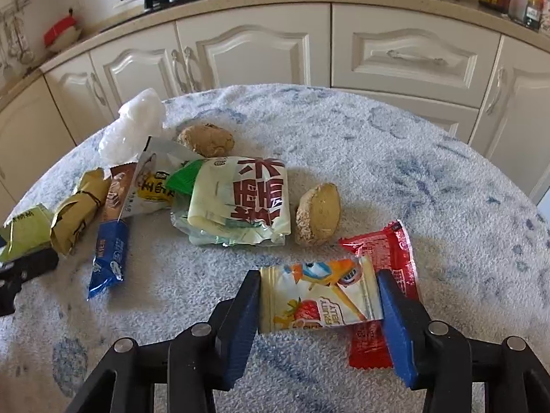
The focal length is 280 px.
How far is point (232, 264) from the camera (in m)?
0.139
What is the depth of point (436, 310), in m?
0.119
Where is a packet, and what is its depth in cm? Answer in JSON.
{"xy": [334, 293], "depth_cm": 10.9}
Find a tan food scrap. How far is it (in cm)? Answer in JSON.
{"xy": [319, 207], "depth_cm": 14.2}
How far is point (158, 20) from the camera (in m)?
0.513
